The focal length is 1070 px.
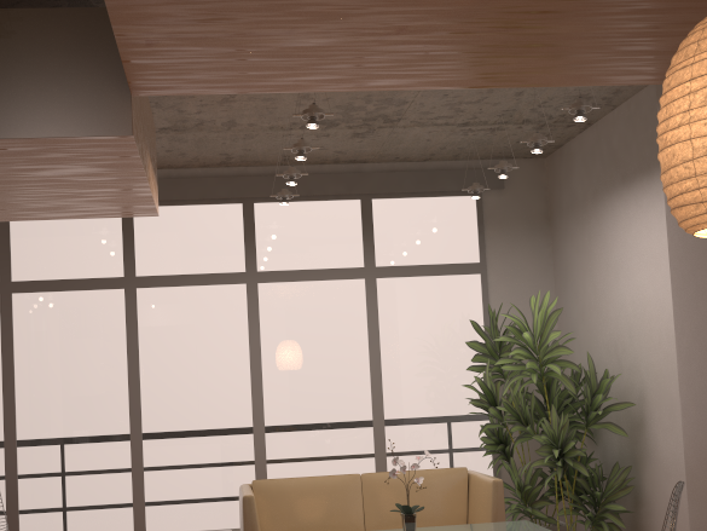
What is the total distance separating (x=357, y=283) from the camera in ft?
30.1

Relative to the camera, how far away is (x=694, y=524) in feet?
17.0

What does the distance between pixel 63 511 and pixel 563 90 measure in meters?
5.14

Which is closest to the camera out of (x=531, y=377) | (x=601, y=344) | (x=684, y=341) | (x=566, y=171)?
(x=684, y=341)

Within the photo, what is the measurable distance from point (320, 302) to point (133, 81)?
15.8 feet

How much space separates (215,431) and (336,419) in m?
1.02

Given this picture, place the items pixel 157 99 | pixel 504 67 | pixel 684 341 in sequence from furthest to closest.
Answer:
pixel 157 99 > pixel 684 341 > pixel 504 67

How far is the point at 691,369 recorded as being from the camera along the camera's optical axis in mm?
5156

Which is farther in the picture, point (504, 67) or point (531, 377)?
point (531, 377)

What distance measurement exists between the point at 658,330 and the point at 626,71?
2.96 metres

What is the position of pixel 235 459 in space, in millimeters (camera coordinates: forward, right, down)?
(8860, -994, 1621)

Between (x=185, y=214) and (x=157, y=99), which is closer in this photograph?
(x=157, y=99)

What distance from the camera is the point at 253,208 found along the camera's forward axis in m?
9.12

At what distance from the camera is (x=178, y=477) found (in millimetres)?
8777

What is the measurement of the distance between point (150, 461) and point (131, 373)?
0.75 meters

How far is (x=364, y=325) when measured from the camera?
30.0 feet

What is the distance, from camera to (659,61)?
4609mm

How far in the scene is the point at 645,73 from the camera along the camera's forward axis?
4.78 metres

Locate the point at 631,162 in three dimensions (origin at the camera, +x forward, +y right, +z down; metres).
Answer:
(7.63, 1.96, -0.72)

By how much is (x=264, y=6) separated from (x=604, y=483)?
579cm

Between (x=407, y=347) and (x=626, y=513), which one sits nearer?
(x=626, y=513)

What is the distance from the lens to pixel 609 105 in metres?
7.80

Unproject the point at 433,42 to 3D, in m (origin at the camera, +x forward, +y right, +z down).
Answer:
(4.18, 0.31, -0.86)
